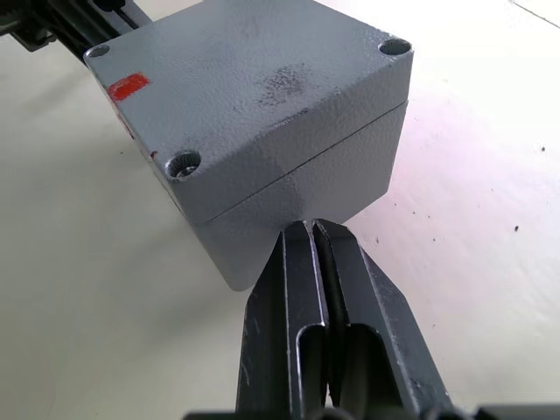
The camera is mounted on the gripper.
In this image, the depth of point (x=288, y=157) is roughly 8.1 centimeters.
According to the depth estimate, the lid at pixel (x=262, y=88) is 8.4 centimeters from the camera.
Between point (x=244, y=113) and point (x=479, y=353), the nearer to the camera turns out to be point (x=244, y=113).
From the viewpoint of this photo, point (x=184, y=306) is 12.7 centimeters away.
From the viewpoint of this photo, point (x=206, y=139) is 7.4 centimeters away.
